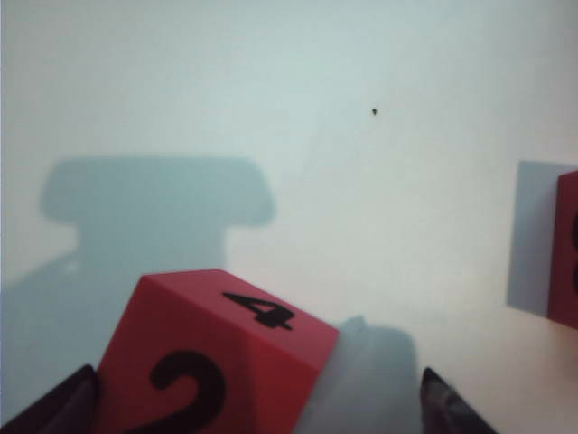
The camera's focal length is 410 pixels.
To get my fingers lined up with the red block at 208,354, which way and how far do I move sideways?
0.012 meters to the left.

How far does the hand need to go straight ahead to be even with the red block at 208,354?
0.006 meters.

